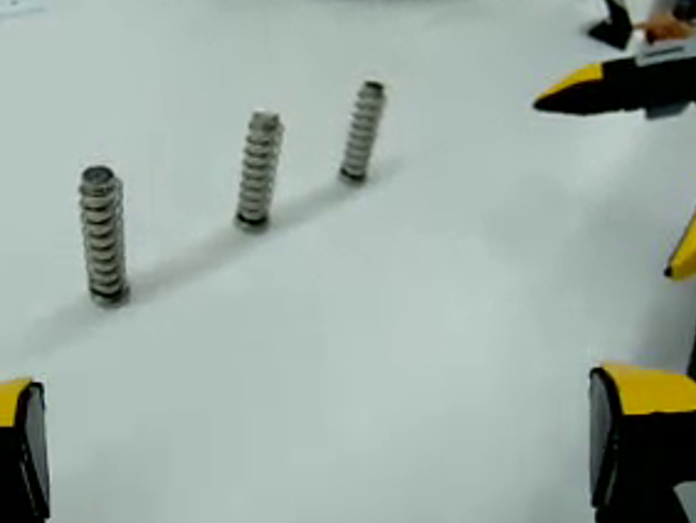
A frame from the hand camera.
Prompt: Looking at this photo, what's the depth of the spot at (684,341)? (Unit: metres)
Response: 0.245 m.

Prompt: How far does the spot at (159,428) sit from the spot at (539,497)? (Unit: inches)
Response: 5.3 in.

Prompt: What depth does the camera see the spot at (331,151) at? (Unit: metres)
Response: 0.316 m.

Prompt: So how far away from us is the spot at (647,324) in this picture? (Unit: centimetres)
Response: 25.1 cm.

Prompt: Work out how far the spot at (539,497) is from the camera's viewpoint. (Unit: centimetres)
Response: 17.1 cm.

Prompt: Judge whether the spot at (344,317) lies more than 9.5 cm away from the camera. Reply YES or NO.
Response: YES.

